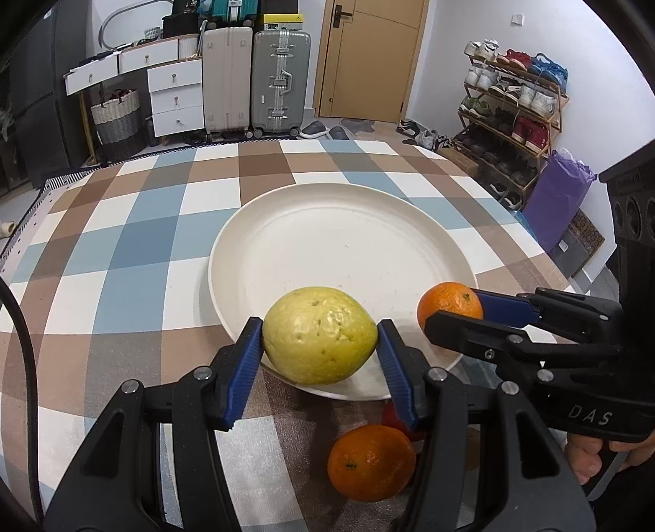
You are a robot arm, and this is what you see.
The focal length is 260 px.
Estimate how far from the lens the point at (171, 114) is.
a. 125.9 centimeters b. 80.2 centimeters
a
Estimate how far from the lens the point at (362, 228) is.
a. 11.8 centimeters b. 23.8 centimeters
b
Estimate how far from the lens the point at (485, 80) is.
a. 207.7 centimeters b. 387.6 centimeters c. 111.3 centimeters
c
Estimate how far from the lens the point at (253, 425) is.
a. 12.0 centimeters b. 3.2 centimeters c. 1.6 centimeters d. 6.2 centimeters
a
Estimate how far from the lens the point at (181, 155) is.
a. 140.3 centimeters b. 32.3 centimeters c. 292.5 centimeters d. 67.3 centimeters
b
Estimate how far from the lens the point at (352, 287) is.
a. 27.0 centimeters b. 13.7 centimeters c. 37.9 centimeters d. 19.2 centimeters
d
